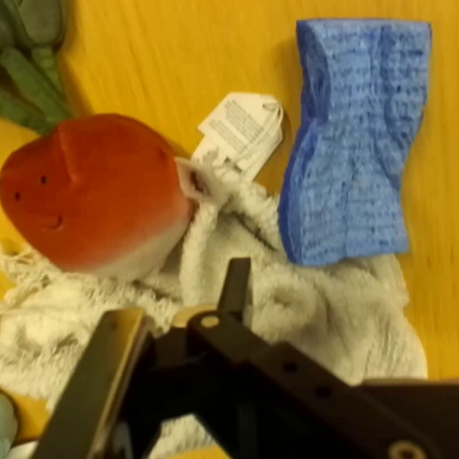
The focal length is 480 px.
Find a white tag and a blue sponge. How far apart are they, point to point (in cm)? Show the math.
White tag: at (241, 127), depth ≈ 23.8 cm
Blue sponge: at (365, 56), depth ≈ 19.8 cm
Gap across the image ≈ 6.0 cm
Depth gap = 23.8 - 19.8 = 4.0 cm
Distance = √(gap across the image² + depth gap²) = √(6.0² + 4.0²) = 7.2 cm
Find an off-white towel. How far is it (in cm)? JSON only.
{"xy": [328, 308], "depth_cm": 25.9}
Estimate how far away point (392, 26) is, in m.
0.195
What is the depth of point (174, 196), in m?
0.225
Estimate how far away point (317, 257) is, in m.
0.225
